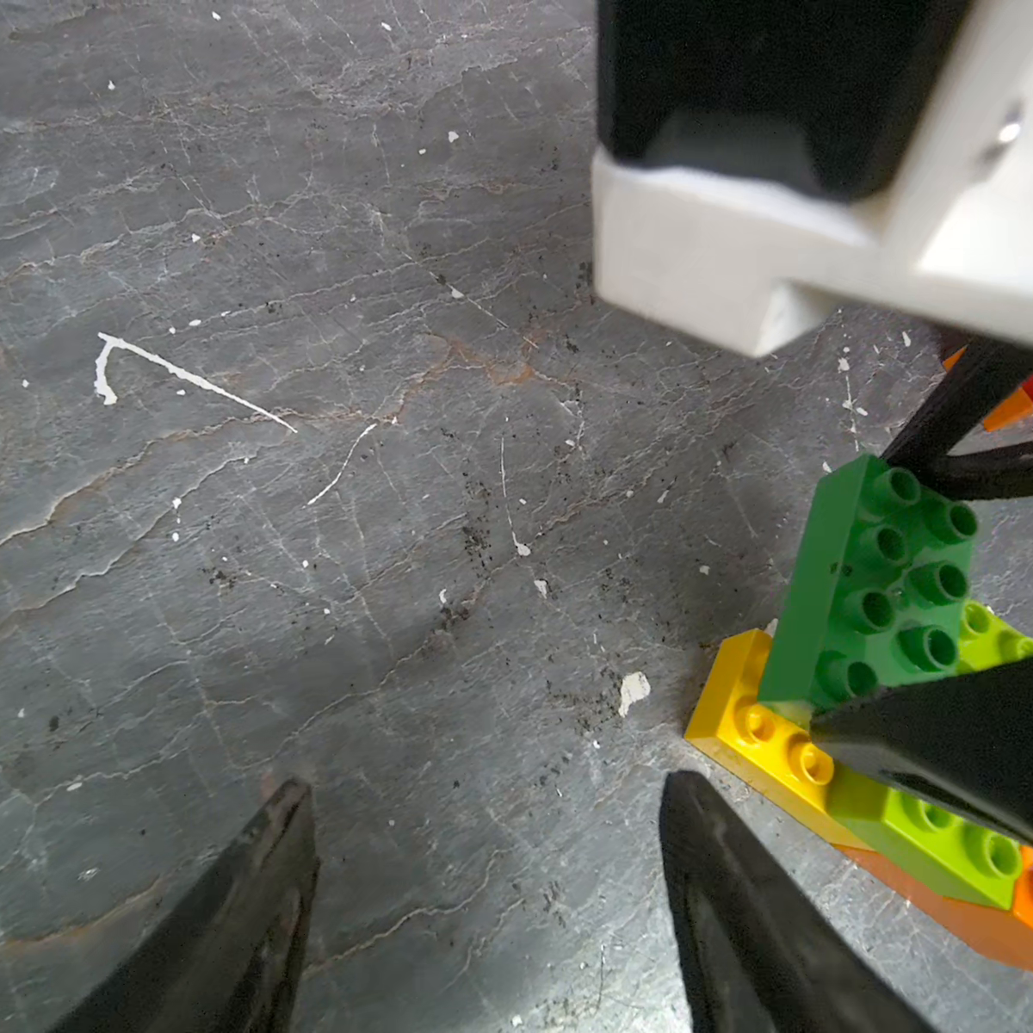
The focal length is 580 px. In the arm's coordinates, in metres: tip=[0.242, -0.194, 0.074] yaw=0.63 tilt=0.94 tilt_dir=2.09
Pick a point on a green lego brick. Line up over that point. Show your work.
Green lego brick: at (876, 593)
Where the gripper would land: (456, 813)
Error right in the image ≈ 0.089 m
Error up in the image ≈ 0.043 m
Image right, in the arm's axes = (cos(yaw), sin(yaw)) = (cos(0.63), sin(0.63)) = (0.808, 0.589)
Image up, in the arm's axes = (-sin(yaw), cos(yaw)) = (-0.589, 0.808)
Move = error right × image right + error up × image up = 0.089 × (0.808, 0.589) + 0.043 × (-0.589, 0.808) = (0.047, 0.087) m
Target = tip + move = (0.242, -0.194) + (0.047, 0.087) = (0.289, -0.107) m
Length of the move = √(0.047² + 0.087²) = 0.099 m
Lined up before the move (within 0.02 m)? 0.099 ≥ 0.02, so no
